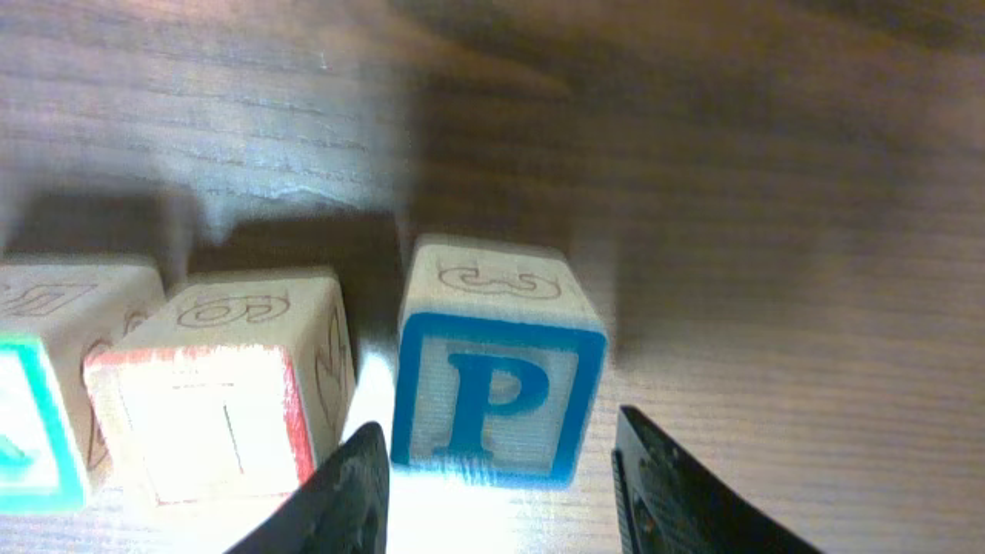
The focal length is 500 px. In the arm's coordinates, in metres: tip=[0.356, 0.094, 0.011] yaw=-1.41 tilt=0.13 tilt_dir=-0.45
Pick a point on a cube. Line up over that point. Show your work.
Cube: pixel (500, 325)
Where the gripper would land: (486, 457)
Offset right in the image ≈ 0.002 m
Offset up in the image ≈ 0.032 m
Image right, in the arm's axes = (cos(yaw), sin(yaw)) = (cos(-1.41), sin(-1.41)) = (0.160, -0.987)
Image up, in the arm's axes = (-sin(yaw), cos(yaw)) = (0.987, 0.160)
Move = offset right · image right + offset up · image up = 0.002 · (0.160, -0.987) + 0.032 · (0.987, 0.160) = (0.032, 0.003) m
New position = tip + move = (0.356, 0.094) + (0.032, 0.003) = (0.388, 0.097) m
Length of the move = √(0.032² + 0.003²) = 0.032 m
Lined up to begin with (within 0.02 m)? 0.032 ≥ 0.02, so no
